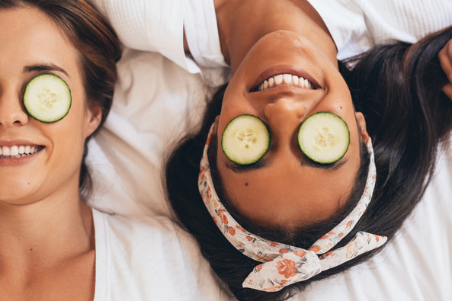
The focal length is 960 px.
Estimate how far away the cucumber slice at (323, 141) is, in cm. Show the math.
Edges: (296, 138), (350, 138)
Real span ≈ 4.7 cm
Span in the image = 350 − 296 = 54 px
Distance = focal length × real span ÷ span in the image = 960 × 4.7 ÷ 54 = 83.6 cm
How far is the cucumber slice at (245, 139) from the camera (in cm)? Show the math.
Edges: (245, 114), (245, 165)
Real span ≈ 4.5 cm
Span in the image = 165 − 114 = 51 px
Distance = focal length × real span ÷ span in the image = 960 × 4.5 ÷ 51 = 84.7 cm
